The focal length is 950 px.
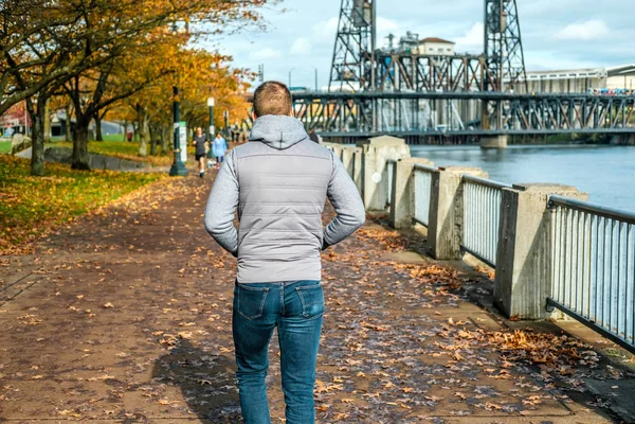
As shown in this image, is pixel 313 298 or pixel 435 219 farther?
pixel 435 219

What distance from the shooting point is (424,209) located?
52.2 feet

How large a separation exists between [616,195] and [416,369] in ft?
135

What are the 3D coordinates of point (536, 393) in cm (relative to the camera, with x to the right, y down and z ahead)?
(146, 122, 634)

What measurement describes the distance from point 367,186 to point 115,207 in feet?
19.3

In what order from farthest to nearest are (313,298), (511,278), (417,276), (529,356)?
(417,276) → (511,278) → (529,356) → (313,298)

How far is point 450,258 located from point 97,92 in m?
25.0

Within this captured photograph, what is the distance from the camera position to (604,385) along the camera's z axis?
21.4 ft

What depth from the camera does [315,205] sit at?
438 centimetres

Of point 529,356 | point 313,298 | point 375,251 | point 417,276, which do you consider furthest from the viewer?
point 375,251

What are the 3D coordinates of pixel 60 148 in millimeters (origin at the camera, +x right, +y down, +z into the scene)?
(-12090, -2966, 44562)

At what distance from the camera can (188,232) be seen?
1681 centimetres

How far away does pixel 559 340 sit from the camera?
310 inches

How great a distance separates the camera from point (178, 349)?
25.1 feet

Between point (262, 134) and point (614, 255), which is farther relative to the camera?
point (614, 255)

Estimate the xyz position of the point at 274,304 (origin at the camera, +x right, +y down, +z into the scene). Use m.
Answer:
(-0.19, 0.42, 4.25)

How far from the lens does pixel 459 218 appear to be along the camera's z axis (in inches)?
508

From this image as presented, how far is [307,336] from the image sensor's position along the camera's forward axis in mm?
4309

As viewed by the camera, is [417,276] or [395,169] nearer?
[417,276]

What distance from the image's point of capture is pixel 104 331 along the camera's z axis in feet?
27.5

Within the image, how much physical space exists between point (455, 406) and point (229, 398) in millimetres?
1469

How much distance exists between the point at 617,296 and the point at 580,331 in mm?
1067

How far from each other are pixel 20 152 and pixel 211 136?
38.7 ft
